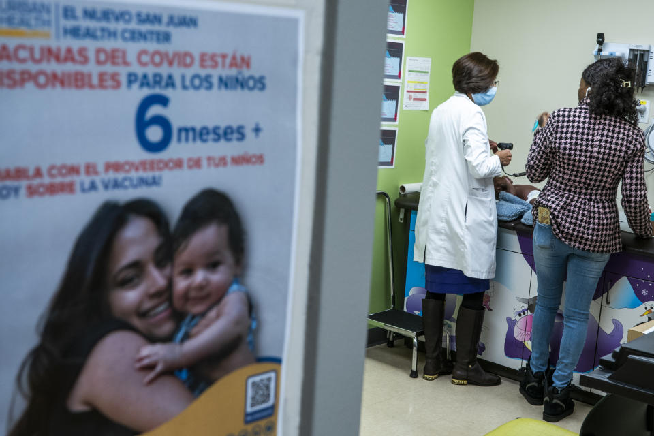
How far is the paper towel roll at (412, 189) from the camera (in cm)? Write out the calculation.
Endpoints: (399, 190), (421, 186)
Actual size ≈ 14.0 cm
Size in pixels = sqrt((421 - 399)^2 + (190 - 186)^2) = 22 px
Focal length ≈ 680 px
Depth = focal length * actual size / size in pixels = 680 * 14.0 / 22 = 432.7 cm
